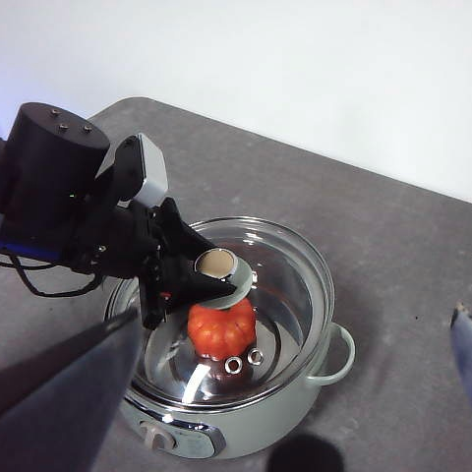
### What distance lies between the pumpkin @ <222, 329> and the tips of the gripper? Answer in a sentence.
The gap between the jaw tips and the pumpkin @ <222, 329> is about 371 millimetres.

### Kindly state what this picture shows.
The picture shows a black robotic gripper positioned over a pale green cooking pot, with a reddish-orange, pumpkin-shaped object beneath the gripper.

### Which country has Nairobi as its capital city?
Nairobi is the capital city of Kenya.

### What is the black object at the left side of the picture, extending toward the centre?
A robotic arm with a gripper

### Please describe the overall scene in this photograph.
A black robotic arm reaches in from the left over a pale green electric cooking pot that stands on a grey surface. Its gripper is at a pale lid-like piece with a tan round top, and a reddish-orange, pumpkin-shaped object is visible below it. A plain white wall lies behind, and dark, blurred shapes appear at the lower left and right edges.

